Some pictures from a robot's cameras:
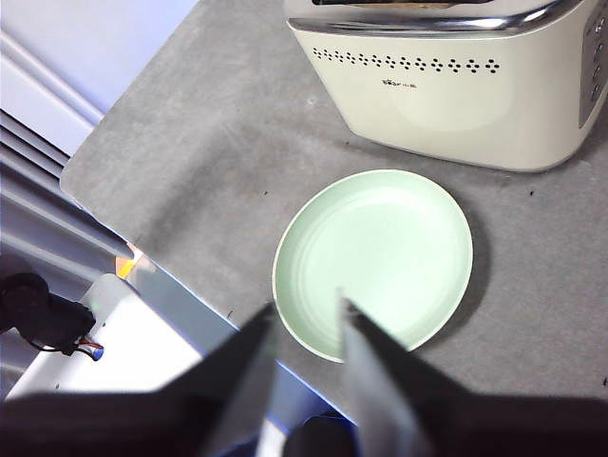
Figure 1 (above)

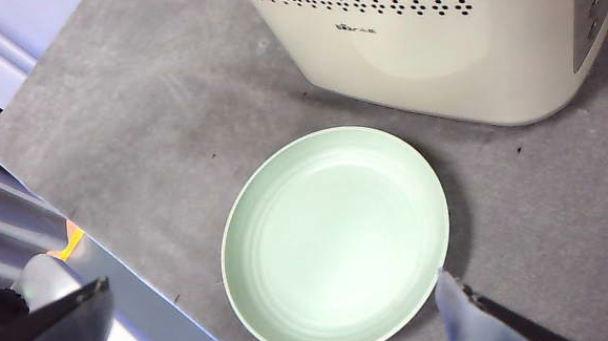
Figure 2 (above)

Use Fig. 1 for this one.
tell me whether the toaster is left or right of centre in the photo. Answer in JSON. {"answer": "right"}
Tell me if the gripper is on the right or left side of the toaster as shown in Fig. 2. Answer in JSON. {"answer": "left"}
